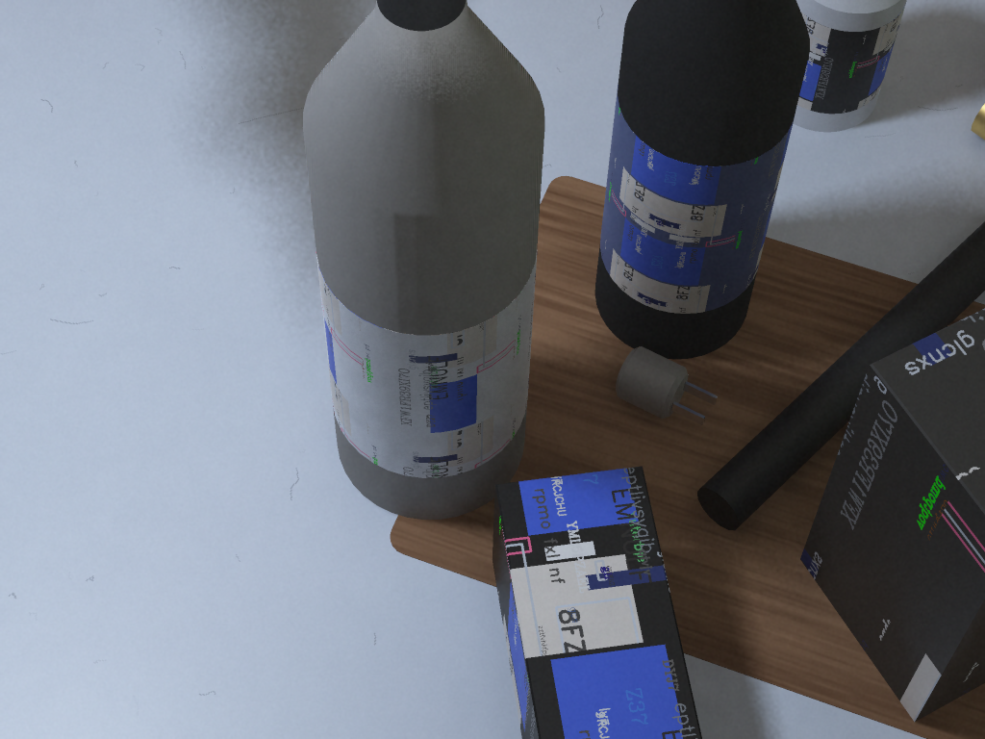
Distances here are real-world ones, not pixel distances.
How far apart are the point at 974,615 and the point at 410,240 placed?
0.26m

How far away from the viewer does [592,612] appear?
29.46 inches

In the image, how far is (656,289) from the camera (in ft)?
2.80

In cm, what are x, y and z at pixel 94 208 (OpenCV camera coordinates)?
(-20.1, -8.1, 94.1)

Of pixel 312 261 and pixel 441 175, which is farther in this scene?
pixel 312 261

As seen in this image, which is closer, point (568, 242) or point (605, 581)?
point (605, 581)

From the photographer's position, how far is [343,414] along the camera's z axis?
80.9 centimetres

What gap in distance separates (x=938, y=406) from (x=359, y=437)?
253 mm

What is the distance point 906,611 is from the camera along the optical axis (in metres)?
0.76

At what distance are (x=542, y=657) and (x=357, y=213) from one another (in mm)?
197

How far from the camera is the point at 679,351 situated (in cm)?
89.3

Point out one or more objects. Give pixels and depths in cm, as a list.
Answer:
- plug (658, 385): 86.0 cm

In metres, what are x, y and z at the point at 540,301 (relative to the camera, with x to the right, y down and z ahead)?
(0.023, -0.033, 0.915)

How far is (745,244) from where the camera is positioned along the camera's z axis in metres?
0.83

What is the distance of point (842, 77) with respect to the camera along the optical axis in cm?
93.9

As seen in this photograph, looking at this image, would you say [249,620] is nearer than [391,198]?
No

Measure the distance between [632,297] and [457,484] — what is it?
124 millimetres

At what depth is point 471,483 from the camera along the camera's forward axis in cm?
83.1
